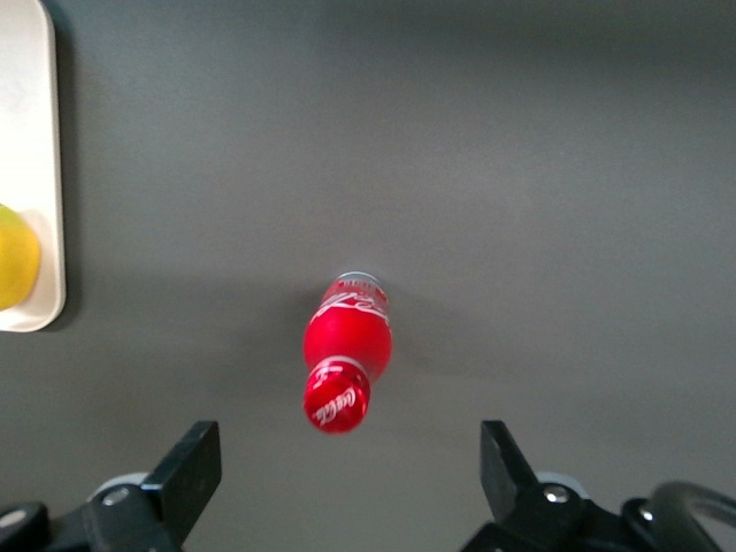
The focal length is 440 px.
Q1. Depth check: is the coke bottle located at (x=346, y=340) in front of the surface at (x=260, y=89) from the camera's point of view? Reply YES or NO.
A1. YES

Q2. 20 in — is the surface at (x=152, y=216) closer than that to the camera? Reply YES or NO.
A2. YES

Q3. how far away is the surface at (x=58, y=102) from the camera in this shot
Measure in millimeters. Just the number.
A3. 336

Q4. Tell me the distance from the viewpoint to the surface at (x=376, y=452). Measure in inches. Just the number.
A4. 15.0

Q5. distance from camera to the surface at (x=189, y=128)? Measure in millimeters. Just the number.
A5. 339

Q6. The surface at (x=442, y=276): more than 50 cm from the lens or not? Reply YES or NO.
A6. NO

